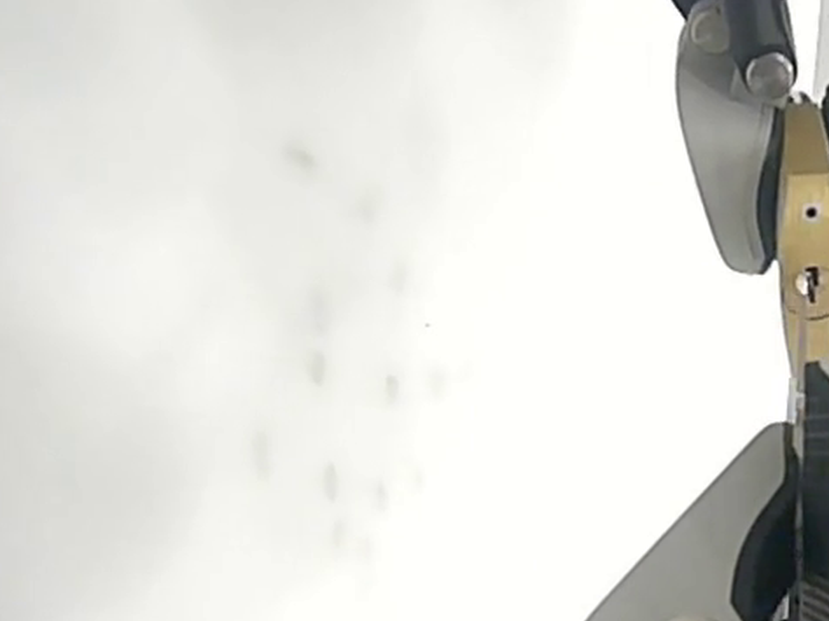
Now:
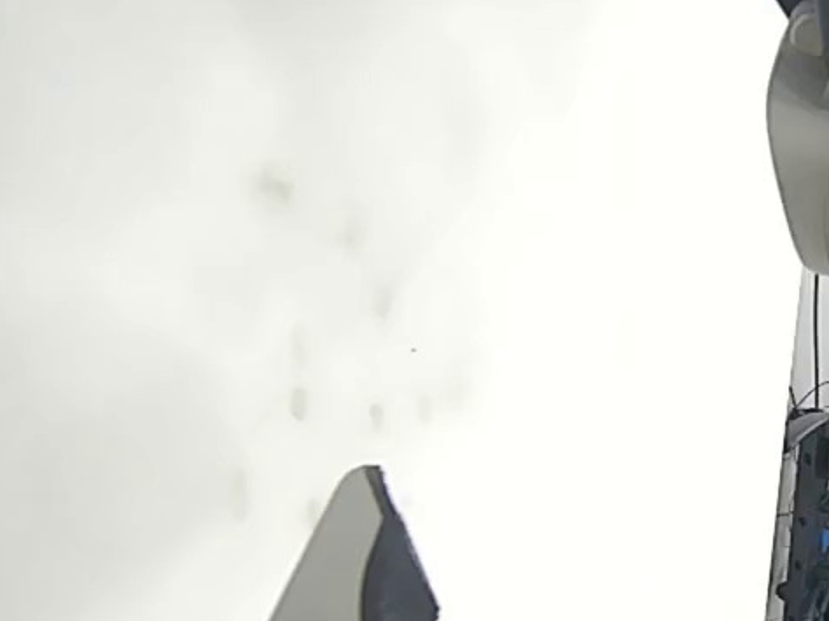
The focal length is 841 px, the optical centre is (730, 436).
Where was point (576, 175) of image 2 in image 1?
[579, 169]
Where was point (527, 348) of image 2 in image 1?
[533, 335]
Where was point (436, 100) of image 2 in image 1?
[447, 87]
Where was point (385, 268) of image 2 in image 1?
[399, 245]
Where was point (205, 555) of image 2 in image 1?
[225, 515]
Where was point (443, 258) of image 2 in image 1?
[453, 239]
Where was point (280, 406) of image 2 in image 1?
[298, 373]
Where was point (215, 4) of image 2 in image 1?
out of view
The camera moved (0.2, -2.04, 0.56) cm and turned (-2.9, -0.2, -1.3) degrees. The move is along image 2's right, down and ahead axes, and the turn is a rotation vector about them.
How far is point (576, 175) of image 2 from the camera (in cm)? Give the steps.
Same point in image 1: (579, 169)
Lens distortion: small
With the camera's turn undone = (579, 169) rotated by (2.9, 0.2, 1.3) degrees = (586, 118)
Parallax in y = 118 - 175 = -57 px
Pixels from centre = 118 - 436 = -318 px
Depth = (focal length × move down - pixels from centre × move ahead) / parallax = (841 × (-2.04) - (-318) × 0.56) / (-57) = (-1715.64 - (-178.08)) / (-57) = -1537.56 / (-57) = 27.0 cm
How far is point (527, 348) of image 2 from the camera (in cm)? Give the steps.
Same point in image 1: (533, 335)
Lens distortion: small
With the camera's turn undone = (533, 335) rotated by (2.9, 0.2, 1.3) degrees = (537, 287)
Parallax in y = 287 - 348 = -61 px
Pixels from centre = 287 - 436 = -149 px
Depth = (focal length × move down - pixels from centre × move ahead) / parallax = (841 × (-2.04) - (-149) × 0.56) / (-61) = (-1715.64 - (-83.44)) / (-61) = -1632.2 / (-61) = 26.8 cm
